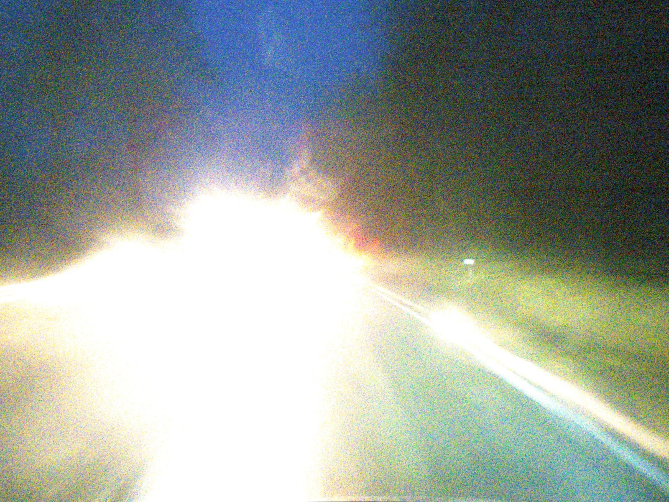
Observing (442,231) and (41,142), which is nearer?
(41,142)

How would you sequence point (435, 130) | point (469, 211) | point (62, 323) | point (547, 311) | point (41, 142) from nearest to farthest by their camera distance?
point (547, 311) < point (62, 323) < point (41, 142) < point (469, 211) < point (435, 130)

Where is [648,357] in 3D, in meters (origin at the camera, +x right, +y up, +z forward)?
(3.85, -1.25, 8.15)

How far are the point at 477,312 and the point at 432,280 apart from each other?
12.0 metres

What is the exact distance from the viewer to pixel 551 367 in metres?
8.11

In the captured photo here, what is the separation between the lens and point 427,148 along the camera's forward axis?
4145 cm

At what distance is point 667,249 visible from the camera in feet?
43.3

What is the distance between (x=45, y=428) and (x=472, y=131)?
3391 centimetres

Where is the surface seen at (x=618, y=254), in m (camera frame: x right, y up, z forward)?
(7.16, -0.07, 16.78)

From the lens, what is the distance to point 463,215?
33.6 m

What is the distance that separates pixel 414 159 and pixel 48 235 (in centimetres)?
2084

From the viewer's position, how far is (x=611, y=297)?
11.3 m

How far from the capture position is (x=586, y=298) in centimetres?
1201

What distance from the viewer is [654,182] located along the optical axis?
1640 centimetres

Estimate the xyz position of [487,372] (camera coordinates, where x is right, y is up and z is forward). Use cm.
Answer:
(196, -149, 857)

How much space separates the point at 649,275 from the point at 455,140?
25.6 meters

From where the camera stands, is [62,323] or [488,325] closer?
[488,325]

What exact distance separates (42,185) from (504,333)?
17567mm

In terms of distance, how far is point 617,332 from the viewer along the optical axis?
967 cm

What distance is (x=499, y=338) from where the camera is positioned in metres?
10.6

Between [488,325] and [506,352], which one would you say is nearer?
[506,352]

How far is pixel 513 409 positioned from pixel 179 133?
104 feet

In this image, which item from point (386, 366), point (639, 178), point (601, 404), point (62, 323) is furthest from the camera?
point (639, 178)
